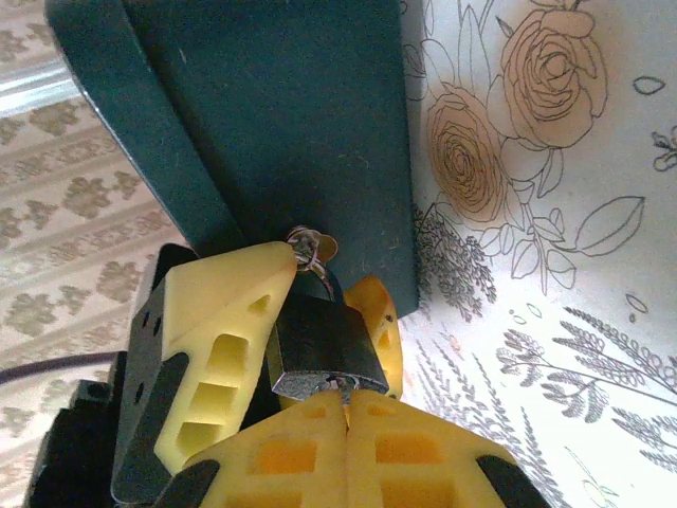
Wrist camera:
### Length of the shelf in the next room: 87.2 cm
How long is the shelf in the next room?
87.2 cm

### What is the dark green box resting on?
A white surface with a floral pattern

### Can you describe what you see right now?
I see yellow gripper fingers around a dark padlock attached to the metal clasp of a dark green box, which sits on a white surface printed with flowers and leaves.

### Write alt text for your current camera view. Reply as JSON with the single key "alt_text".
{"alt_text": "Yellow gripper fingers around a padlock hanging from a dark green box on a floral-patterned surface"}

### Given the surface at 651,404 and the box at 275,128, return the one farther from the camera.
The box at 275,128

